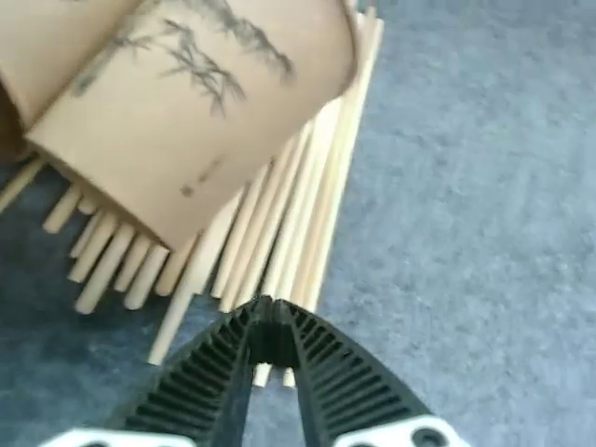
Q1. what is distance of the point at <145, 366> to the camera
A rough figure will do. Reply in plain English.
A1. Around 5 in.

Q2. Judging from the image, how far is the point at <145, 366> from the point at <275, 325>? A rough figure will do. Reply in plain English.
A2. My estimate is 2 in.

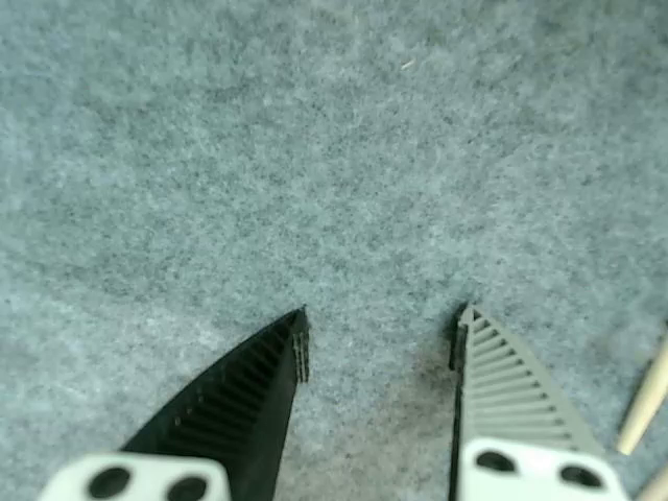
Q3. what is distance of the point at <411, 340> to the camera
A rough figure will do. Reply in plain English.
A3. Around 5 in.

Q4. Judging from the image, how far is the point at <490, 139> from the point at <201, 164>? A rough figure will do. Reply in plain English.
A4. My estimate is 3 in.

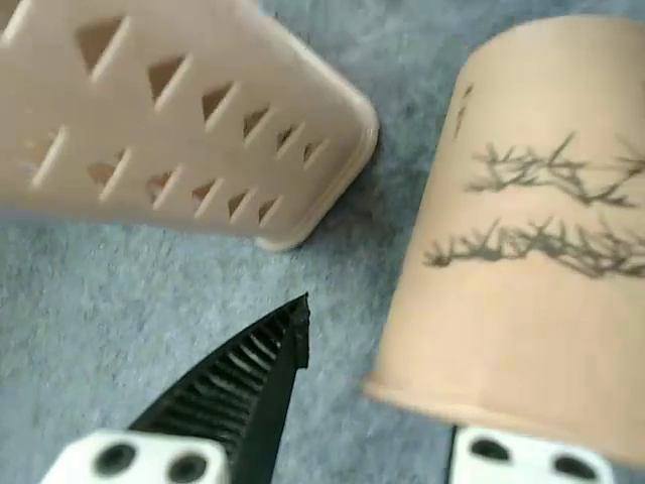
Q5. what is distance of the point at <253, 189> to the camera
A rough figure will do. Reply in plain English.
A5. Around 6 in.

Q6. Judging from the image, how far is the point at <60, 344> from the point at <253, 189>? A rough figure will do. Reply in plain English.
A6. My estimate is 7 in.

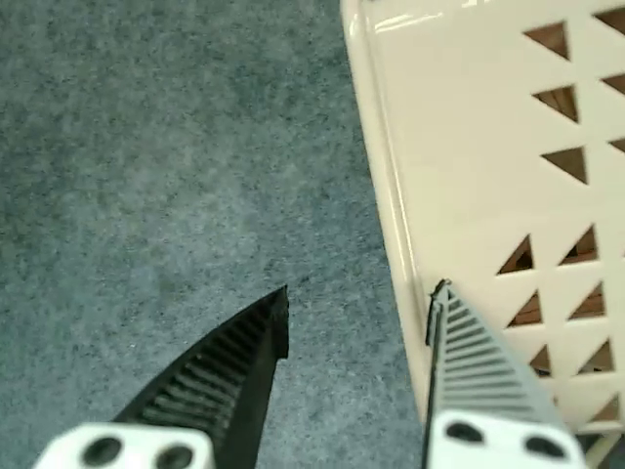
Q7. what is distance of the point at <437, 339> to the camera
A rough figure will do. Reply in plain English.
A7. Around 4 in.

Q8. Judging from the image, how far is the point at <252, 223> from the point at <283, 94>? A rough figure will do. Reply in plain English.
A8. My estimate is 2 in.

